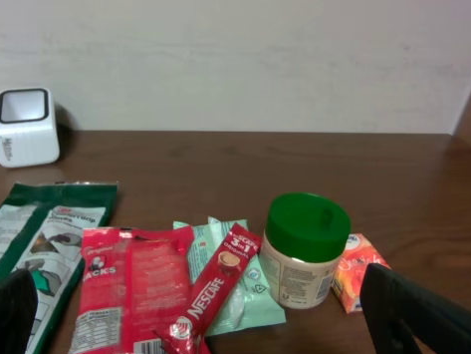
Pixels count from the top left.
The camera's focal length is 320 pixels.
**Question:** Would moving the gripper 290 millimeters in its pointing direction leave it still before the barcode at (326, 283)? Reply YES or NO.
**Answer:** NO.

**Question:** Estimate how much forward motion is left before the fingertips come level with the jar. Answer in mm.
**Answer:** 140 millimeters.

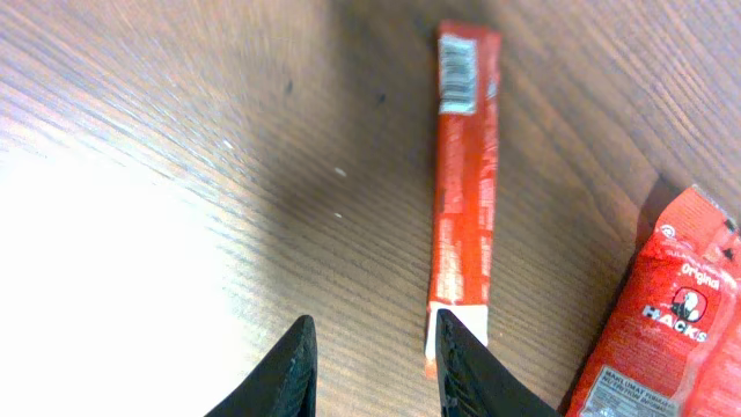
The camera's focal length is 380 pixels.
**Question:** Estimate how much forward motion is left before the fingertips come level with the red packet at (469, 45). Answer in mm.
**Answer:** 108 millimeters.

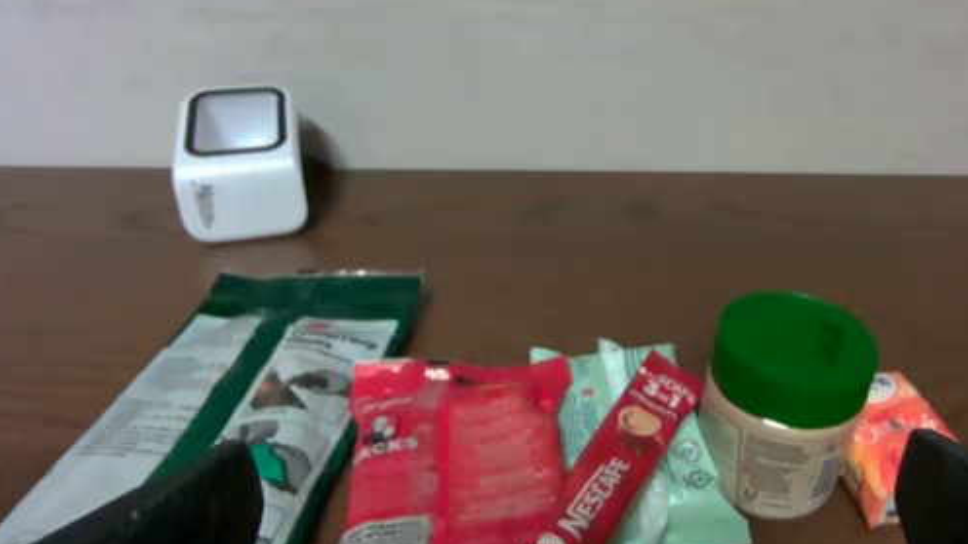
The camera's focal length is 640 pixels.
**Question:** Estimate how much forward motion is left before the fingertips come level with the barcode at (828, 476). Answer in mm.
**Answer:** 139 millimeters.

